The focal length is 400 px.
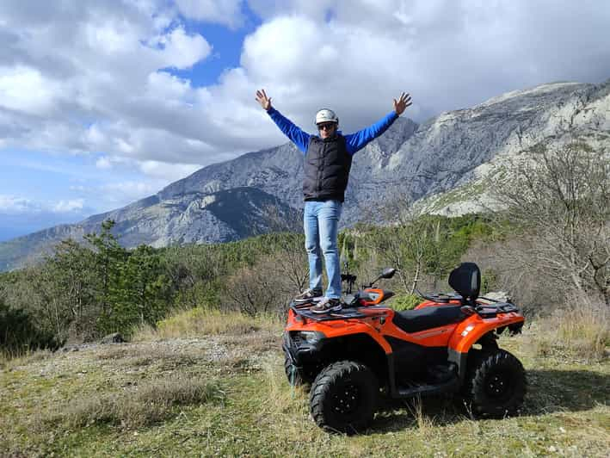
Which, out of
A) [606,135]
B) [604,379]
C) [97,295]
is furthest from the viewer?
[97,295]

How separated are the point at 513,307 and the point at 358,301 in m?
1.77

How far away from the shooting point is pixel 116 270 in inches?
1404

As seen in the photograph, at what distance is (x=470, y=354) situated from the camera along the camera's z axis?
4188 millimetres

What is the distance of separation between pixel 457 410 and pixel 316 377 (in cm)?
151

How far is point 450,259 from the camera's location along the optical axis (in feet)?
91.6

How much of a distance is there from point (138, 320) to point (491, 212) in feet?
98.5

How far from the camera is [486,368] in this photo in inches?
157

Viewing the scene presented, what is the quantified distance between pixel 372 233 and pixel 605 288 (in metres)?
12.6

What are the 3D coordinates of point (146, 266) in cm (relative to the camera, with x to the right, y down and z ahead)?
(-1514, 358, 3831)

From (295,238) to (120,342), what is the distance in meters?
11.3

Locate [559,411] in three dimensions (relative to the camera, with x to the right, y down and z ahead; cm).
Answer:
(261, 187, 411)

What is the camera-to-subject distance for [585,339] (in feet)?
20.4

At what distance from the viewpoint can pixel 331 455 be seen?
323 centimetres

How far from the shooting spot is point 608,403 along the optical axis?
429 cm

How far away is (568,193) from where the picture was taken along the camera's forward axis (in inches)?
448

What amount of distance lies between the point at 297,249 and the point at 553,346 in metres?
13.3

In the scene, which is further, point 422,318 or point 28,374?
point 28,374

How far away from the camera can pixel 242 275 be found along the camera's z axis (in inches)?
1459

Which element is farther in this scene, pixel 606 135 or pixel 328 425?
pixel 606 135

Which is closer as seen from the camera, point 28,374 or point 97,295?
point 28,374

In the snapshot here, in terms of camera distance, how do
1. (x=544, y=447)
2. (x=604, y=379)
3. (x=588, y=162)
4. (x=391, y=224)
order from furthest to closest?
(x=391, y=224), (x=588, y=162), (x=604, y=379), (x=544, y=447)

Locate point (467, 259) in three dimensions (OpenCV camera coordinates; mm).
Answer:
(12150, 2282, 29938)
